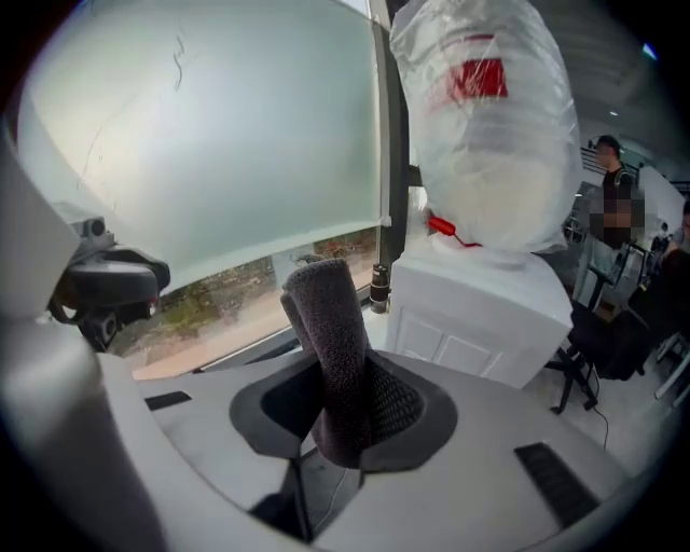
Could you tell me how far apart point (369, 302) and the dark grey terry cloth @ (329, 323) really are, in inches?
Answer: 32.0 in
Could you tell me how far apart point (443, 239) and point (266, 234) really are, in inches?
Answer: 19.8 in
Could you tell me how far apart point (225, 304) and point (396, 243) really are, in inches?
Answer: 32.3 in
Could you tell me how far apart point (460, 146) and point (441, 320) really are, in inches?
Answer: 9.7 in
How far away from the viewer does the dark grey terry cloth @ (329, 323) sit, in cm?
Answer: 8.5 cm
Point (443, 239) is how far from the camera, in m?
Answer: 0.260 m
